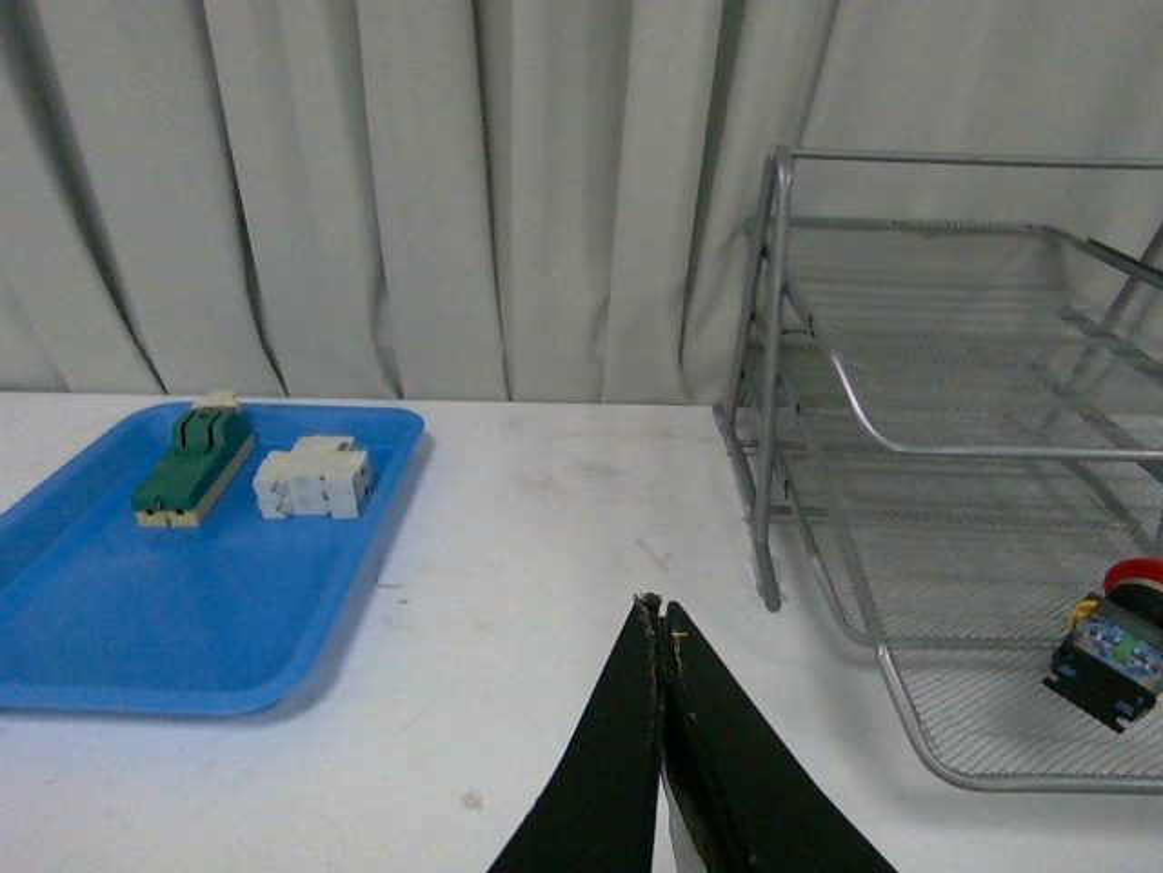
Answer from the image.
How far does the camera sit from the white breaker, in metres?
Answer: 0.543 metres
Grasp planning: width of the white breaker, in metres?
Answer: 0.084 metres
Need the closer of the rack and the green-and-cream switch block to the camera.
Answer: the rack
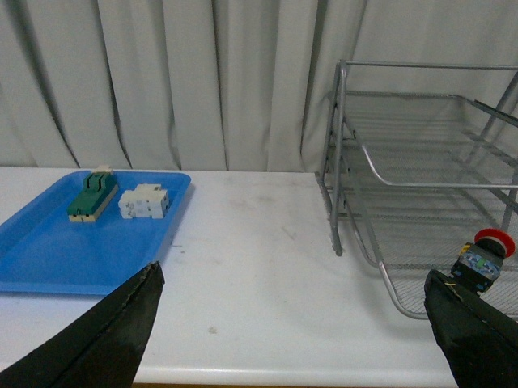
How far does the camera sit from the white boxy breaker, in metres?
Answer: 0.568 metres
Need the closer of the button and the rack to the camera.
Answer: the button
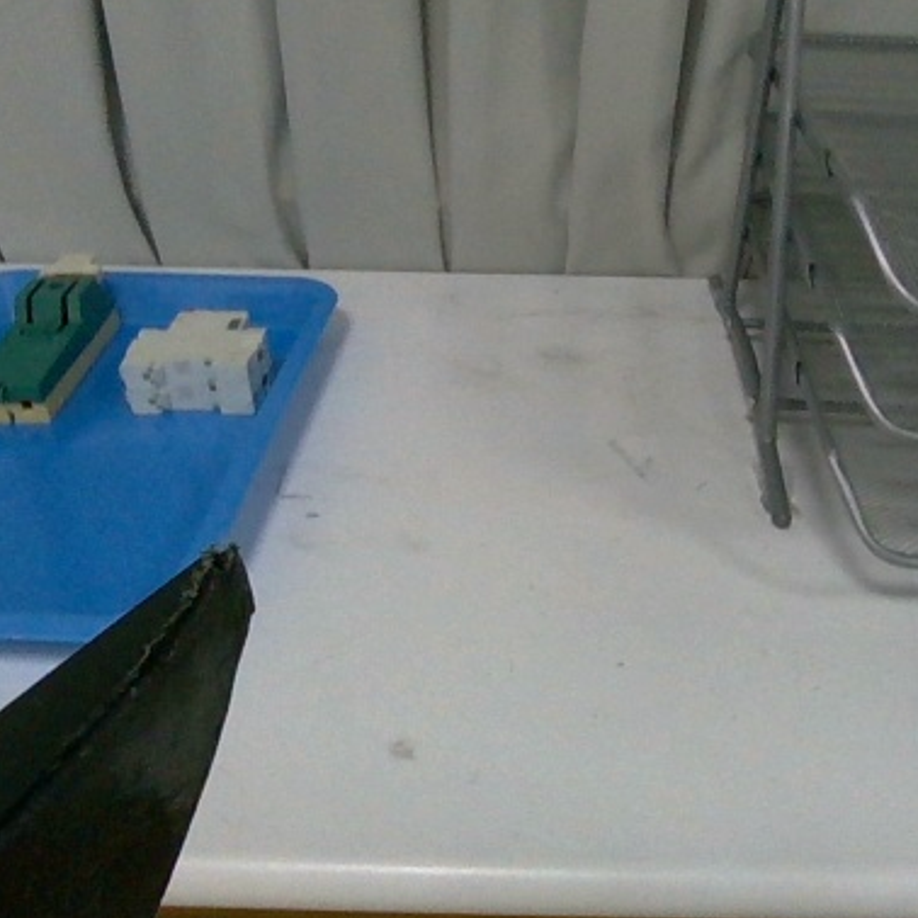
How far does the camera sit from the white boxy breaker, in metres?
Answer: 0.568 metres
